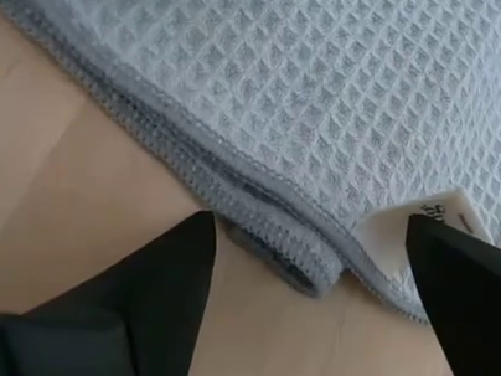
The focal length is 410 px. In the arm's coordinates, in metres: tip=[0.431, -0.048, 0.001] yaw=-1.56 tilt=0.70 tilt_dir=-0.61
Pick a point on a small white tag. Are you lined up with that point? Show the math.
Small white tag: pixel (380, 228)
Going straight down, the gripper lands at: (285, 241)
Offset right in the picture: about 0.029 m
Offset up in the picture: about 0.004 m
Picture right, in the arm's axes = (cos(yaw), sin(yaw)) = (cos(-1.56), sin(-1.56)) = (0.011, -1.000)
Picture up, in the arm's axes = (-sin(yaw), cos(yaw)) = (1.000, 0.011)
Move = offset right * picture right + offset up * picture up = 0.029 * (0.011, -1.000) + 0.004 * (1.000, 0.011) = (0.004, -0.029) m
New position = tip + move = (0.431, -0.048) + (0.004, -0.029) = (0.435, -0.077) m
Length of the move = sqrt(0.004^2 + (-0.029)^2) = 0.029 m
Lined up (within 0.02 m)? 0.029 >= 0.02, so no
